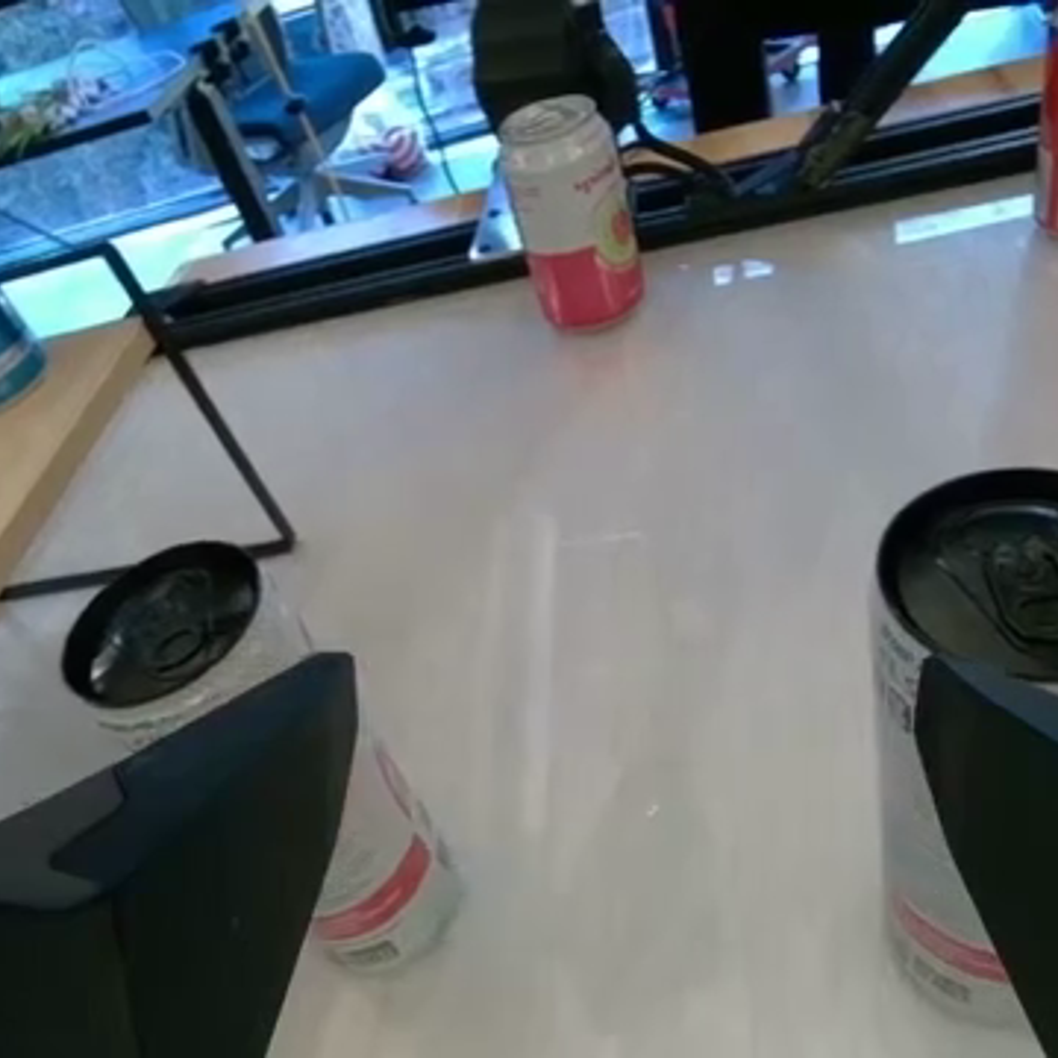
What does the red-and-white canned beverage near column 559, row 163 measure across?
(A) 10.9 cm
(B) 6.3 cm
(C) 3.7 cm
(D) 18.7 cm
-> B
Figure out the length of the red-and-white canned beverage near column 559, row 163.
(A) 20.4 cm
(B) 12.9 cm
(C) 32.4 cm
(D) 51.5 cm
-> B
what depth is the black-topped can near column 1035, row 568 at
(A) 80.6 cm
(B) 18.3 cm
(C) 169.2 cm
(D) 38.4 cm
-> B
